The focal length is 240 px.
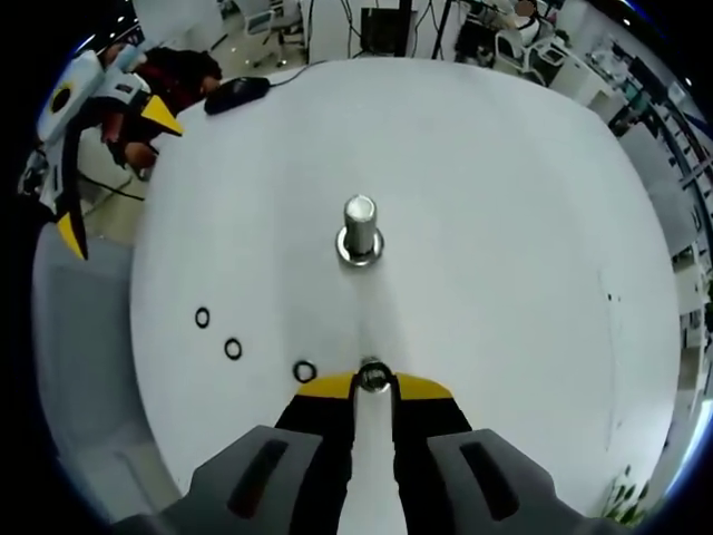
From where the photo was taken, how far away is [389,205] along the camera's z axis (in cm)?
20.1

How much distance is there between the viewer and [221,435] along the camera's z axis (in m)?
0.142

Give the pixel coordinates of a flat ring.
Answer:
(305,371)

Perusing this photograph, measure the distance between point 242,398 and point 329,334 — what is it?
9.3cm

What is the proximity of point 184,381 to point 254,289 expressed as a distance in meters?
0.118

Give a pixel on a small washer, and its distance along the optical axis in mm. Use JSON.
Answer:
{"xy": [373, 377], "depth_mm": 125}

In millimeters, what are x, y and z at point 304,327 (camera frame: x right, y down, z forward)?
(-45, 41, 172)

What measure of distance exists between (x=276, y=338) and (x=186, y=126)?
363 mm

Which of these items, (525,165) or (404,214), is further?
(525,165)

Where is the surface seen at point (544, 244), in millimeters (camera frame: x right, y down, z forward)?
(190, -30, 197)

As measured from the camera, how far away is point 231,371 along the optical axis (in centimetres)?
15.9

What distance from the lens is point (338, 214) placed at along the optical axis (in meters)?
0.197

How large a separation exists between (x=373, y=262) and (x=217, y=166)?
0.212 metres

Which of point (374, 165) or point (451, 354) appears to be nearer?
point (451, 354)

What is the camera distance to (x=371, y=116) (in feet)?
0.767

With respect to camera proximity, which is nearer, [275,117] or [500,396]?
[500,396]

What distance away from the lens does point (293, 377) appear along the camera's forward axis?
0.161m

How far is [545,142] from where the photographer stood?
0.245 meters

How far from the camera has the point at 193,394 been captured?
151 millimetres
